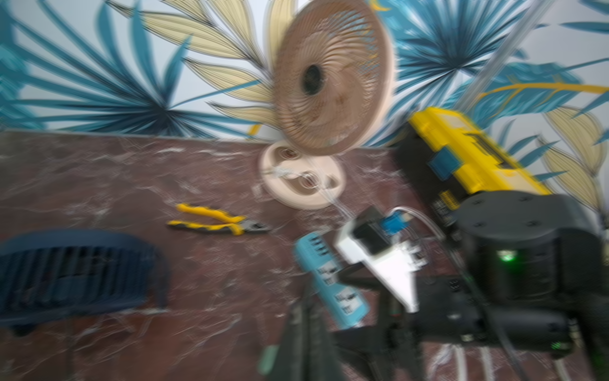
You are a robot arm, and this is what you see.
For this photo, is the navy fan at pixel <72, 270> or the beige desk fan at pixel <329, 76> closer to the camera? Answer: The navy fan is the nearer one.
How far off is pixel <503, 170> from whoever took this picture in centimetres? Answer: Around 48.2cm.
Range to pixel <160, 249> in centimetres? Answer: About 35.7cm from the camera.
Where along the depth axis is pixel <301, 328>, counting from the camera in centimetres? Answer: Roughly 7.6cm.
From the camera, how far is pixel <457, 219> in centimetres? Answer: I'd estimate 17.3cm.
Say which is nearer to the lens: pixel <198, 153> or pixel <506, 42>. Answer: Pixel <198, 153> sits closer.
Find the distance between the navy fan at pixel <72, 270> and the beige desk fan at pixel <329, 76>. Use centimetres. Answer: It's about 38.5cm.
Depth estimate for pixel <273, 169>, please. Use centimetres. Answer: 50.8cm, roughly.
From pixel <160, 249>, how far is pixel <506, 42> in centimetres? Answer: roughly 99.0cm
